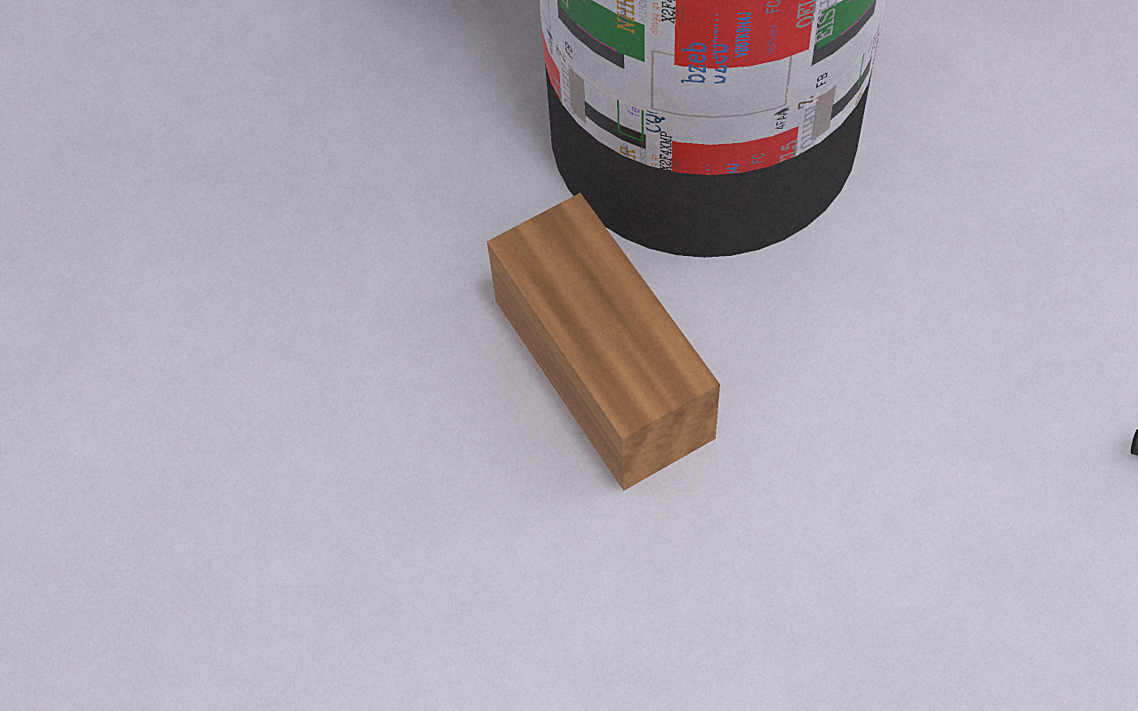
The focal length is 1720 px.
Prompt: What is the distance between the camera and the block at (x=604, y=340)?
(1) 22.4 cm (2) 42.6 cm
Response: 2

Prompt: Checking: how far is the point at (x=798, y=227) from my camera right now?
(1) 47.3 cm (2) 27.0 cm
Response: 1

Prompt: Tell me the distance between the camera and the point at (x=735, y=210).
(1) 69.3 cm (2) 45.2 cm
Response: 2

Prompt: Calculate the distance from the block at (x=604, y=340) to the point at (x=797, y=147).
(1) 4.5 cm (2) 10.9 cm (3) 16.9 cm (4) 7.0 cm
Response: 4

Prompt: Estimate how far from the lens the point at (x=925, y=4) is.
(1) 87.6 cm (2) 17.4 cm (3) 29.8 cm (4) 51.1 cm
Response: 4

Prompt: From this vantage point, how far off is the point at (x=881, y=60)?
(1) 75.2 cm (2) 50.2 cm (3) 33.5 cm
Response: 2

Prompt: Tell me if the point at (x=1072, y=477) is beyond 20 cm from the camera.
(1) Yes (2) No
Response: 1

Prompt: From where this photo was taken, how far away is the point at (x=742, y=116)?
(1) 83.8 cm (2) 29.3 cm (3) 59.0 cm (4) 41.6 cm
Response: 4

